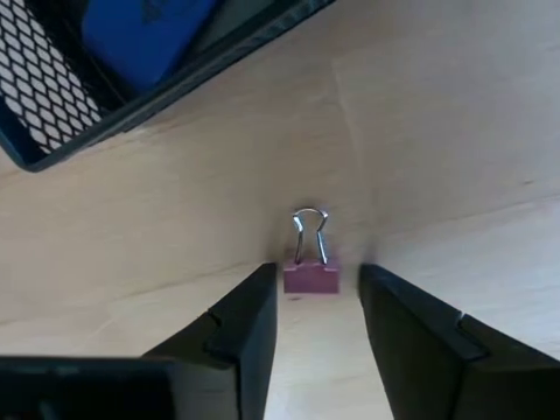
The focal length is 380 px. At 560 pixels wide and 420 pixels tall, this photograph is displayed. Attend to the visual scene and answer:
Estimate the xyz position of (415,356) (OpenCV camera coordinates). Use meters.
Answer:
(0.025, 0.027, 0.069)

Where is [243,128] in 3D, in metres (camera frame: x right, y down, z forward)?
(-0.008, -0.018, 0.084)

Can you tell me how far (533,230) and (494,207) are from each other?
12mm

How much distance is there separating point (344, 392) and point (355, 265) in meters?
0.04

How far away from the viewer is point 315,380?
4.44 inches

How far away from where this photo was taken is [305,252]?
95mm

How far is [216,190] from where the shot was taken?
0.09 meters

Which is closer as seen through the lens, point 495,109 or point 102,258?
point 495,109

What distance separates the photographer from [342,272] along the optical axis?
0.10m

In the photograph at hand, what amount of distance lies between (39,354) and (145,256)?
0.06m

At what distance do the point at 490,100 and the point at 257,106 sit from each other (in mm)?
48

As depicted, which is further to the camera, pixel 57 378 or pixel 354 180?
pixel 354 180

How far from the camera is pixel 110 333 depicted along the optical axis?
0.367 feet

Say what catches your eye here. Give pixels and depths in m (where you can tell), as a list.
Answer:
- black mesh organizer [29,98]
- small purple binder clip [310,277]: 0.096 m

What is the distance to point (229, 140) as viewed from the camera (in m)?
0.09

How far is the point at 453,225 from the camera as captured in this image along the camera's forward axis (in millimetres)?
89

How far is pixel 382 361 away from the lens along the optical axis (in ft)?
0.28
